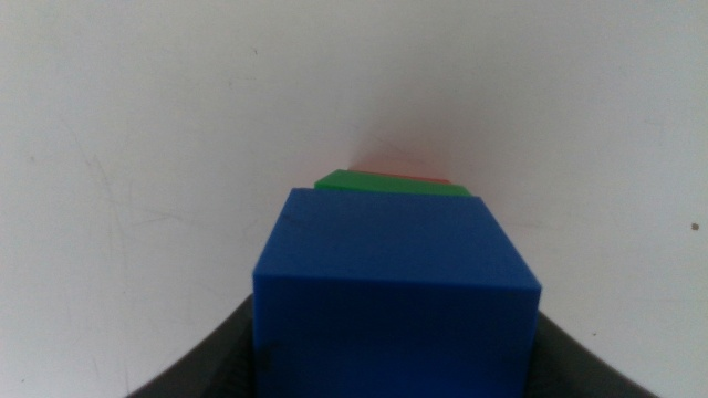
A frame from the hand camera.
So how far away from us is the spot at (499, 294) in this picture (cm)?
From the viewpoint of this photo, the spot at (499, 294) is 9.4 centimetres away.
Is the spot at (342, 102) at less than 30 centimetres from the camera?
Yes.
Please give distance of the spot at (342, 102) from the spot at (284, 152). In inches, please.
The spot at (342, 102) and the spot at (284, 152) are 1.5 inches apart.
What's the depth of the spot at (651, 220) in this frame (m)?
Relative to the camera, the spot at (651, 220) sits at a depth of 0.238 metres.
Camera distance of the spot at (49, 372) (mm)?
The spot at (49, 372) sits 272 millimetres from the camera.
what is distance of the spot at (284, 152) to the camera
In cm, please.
In camera coordinates, the spot at (284, 152) has a depth of 24.3 centimetres.
